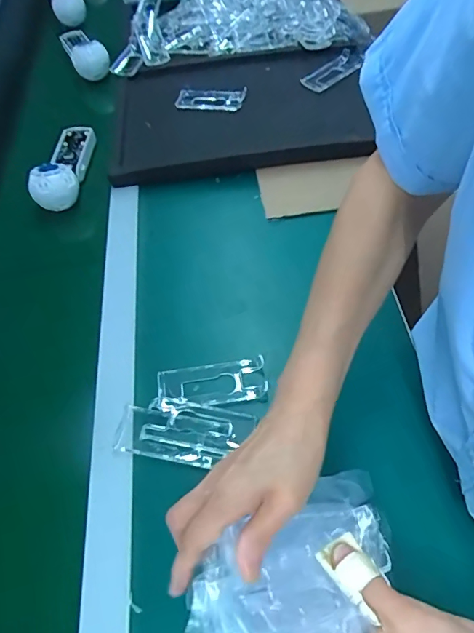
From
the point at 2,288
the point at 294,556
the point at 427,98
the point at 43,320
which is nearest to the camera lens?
the point at 427,98

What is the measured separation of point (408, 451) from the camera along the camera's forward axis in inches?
16.96

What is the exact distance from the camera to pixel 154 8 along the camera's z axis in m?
0.903

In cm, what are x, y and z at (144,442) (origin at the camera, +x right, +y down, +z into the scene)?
(-8.8, 11.9, 41.7)

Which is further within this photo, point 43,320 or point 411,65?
point 43,320

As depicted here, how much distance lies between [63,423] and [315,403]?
637mm

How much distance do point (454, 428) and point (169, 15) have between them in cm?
91.3

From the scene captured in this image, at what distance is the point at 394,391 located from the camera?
44.1 centimetres

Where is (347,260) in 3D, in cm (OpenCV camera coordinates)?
(8.1, -4.1, 32.0)

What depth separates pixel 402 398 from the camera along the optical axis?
1.442 ft

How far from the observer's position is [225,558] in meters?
0.272

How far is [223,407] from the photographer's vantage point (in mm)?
435

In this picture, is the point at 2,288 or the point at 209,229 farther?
the point at 2,288

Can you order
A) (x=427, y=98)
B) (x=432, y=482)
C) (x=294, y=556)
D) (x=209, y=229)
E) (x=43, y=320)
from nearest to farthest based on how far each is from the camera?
1. (x=427, y=98)
2. (x=294, y=556)
3. (x=432, y=482)
4. (x=209, y=229)
5. (x=43, y=320)

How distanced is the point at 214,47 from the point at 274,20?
127mm

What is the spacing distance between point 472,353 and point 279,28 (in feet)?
2.490

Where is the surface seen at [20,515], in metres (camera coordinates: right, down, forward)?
(-0.380, 0.349, 0.771)

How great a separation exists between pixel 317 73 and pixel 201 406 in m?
0.594

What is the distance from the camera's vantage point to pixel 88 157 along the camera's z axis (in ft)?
2.242

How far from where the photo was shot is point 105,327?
0.566 m

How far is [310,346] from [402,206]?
12.6cm

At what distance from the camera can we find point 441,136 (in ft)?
0.840
